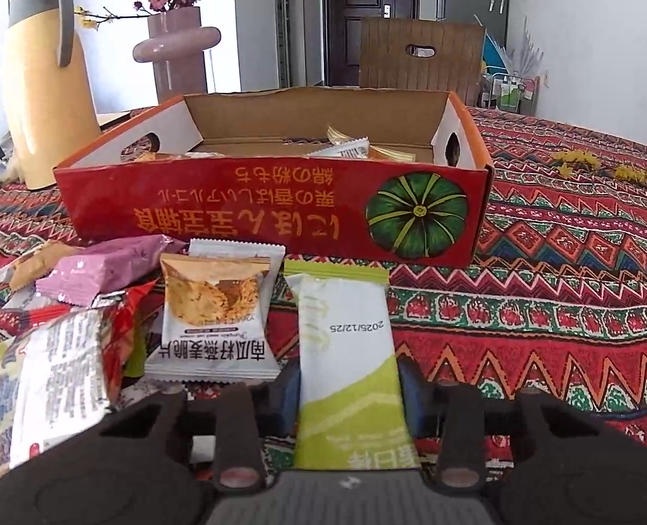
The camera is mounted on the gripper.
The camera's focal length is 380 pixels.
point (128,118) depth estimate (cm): 69.7
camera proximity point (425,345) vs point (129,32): point (425,345)
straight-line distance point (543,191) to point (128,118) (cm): 78.4
